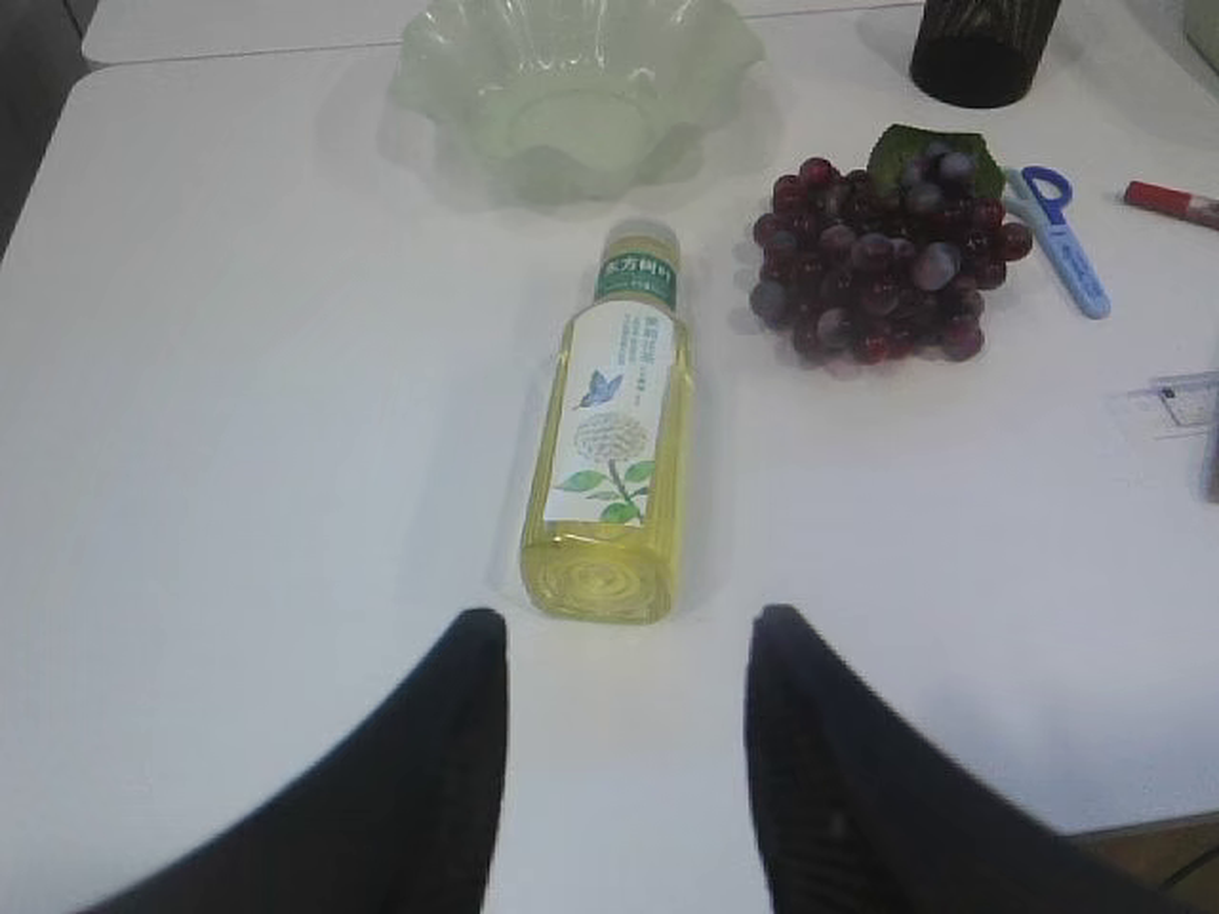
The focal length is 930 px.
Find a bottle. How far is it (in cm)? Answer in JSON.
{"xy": [616, 427], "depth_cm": 37.1}
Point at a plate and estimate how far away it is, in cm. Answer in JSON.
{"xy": [572, 96], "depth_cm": 61.8}
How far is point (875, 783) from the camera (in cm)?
7.9
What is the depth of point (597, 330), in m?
0.407
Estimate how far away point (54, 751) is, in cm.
35.8
